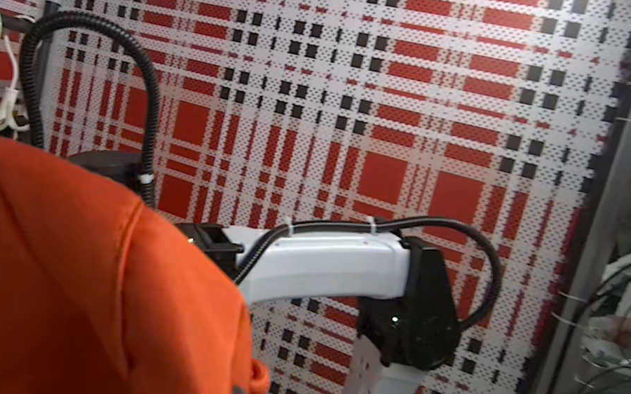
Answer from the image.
* **distant one of the point at (455, 186), the point at (121, 289):** The point at (455, 186).
* **Euclidean distance the point at (375, 385) to the point at (121, 289):** 48 centimetres.
* **depth to the point at (189, 135):** 88 centimetres.
* **nearer item, the point at (375, 385) vs the point at (279, 221):** The point at (375, 385).
